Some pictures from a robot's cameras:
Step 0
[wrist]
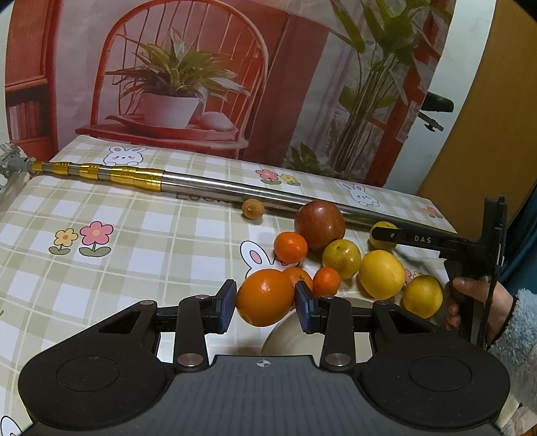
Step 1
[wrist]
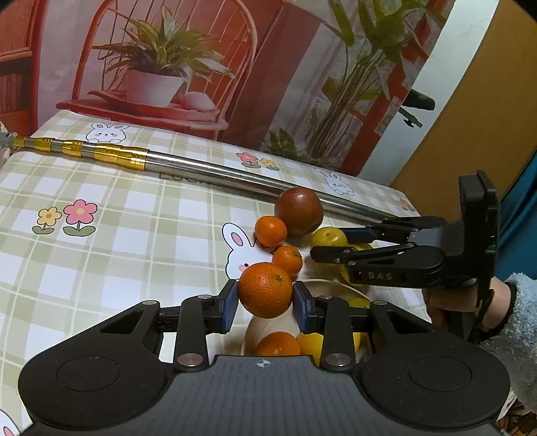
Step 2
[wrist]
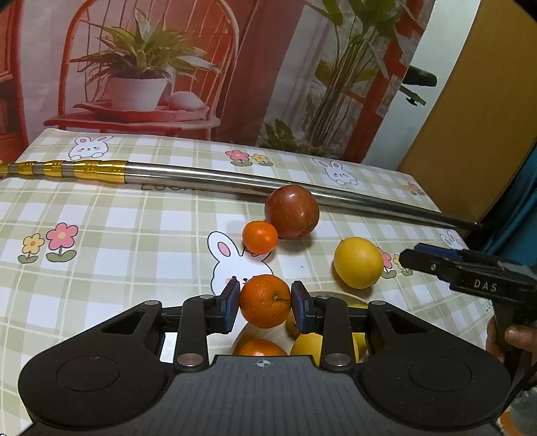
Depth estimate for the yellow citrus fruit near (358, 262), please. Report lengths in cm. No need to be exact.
Around 25 centimeters.

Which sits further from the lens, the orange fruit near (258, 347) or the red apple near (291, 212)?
The more distant is the red apple.

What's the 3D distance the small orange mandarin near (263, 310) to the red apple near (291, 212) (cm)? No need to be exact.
Just about 15 centimeters.

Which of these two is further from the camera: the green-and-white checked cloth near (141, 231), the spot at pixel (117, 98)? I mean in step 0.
My answer is the spot at pixel (117, 98).

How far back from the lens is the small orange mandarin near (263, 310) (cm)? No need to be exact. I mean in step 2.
It's about 14 centimeters away.

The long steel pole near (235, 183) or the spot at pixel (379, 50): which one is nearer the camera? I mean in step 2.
Looks like the long steel pole near (235, 183).

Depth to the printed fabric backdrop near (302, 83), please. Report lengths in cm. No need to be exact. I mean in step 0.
Approximately 54 centimeters.

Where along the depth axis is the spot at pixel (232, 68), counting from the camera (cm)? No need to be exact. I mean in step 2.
I'd say 48 centimeters.

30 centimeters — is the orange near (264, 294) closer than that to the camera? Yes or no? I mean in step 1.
yes

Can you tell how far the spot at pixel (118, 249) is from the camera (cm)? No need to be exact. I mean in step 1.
Somewhere near 22 centimeters.

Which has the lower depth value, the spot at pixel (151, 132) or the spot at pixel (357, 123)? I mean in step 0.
Looks like the spot at pixel (151, 132).

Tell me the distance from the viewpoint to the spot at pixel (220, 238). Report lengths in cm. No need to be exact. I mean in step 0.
Close to 29 centimeters.

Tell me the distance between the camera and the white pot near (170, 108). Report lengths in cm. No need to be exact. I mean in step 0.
Looks like 52 centimeters.

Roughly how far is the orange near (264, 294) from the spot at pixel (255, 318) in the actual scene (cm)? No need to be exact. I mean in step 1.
Estimated: 7 centimeters.

